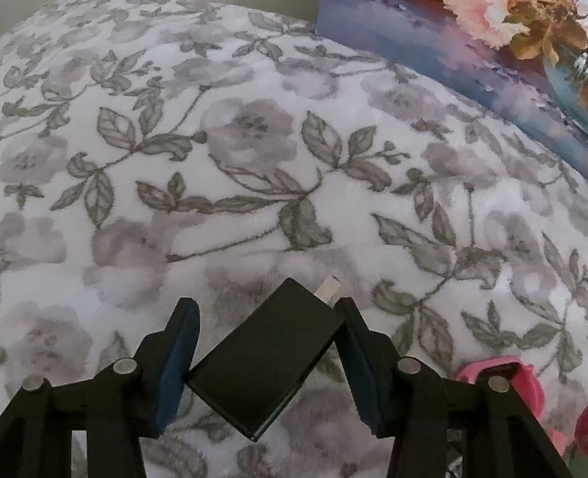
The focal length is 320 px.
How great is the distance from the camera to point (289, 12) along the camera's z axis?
32.6cm

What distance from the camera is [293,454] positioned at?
12.0cm

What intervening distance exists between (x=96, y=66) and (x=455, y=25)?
1.109 ft

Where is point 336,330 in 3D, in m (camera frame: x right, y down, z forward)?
(0.015, 0.030, 0.102)

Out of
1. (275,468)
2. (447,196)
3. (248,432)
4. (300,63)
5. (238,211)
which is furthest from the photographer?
(300,63)

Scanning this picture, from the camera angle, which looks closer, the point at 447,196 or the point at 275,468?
the point at 275,468

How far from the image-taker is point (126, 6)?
0.293m

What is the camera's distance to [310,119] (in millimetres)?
213

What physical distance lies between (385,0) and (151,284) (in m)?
0.301

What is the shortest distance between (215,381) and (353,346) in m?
0.044

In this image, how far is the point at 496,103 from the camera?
0.830 ft

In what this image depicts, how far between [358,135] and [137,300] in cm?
17.3

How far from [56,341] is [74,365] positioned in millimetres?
16

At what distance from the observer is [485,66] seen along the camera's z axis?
0.233m

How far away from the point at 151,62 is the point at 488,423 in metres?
0.315

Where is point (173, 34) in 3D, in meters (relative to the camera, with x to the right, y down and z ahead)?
(-0.117, -0.205, 0.256)

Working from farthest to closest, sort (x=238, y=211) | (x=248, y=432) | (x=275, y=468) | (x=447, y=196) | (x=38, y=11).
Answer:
(x=38, y=11) → (x=447, y=196) → (x=238, y=211) → (x=275, y=468) → (x=248, y=432)

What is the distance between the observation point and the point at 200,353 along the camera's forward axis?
0.136 meters

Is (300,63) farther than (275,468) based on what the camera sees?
Yes

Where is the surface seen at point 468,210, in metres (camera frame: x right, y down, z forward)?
(0.119, -0.018, 0.194)

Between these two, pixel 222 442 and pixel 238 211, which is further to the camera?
pixel 238 211

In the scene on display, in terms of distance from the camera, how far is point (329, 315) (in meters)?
0.104

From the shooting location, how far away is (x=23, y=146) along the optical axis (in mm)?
174
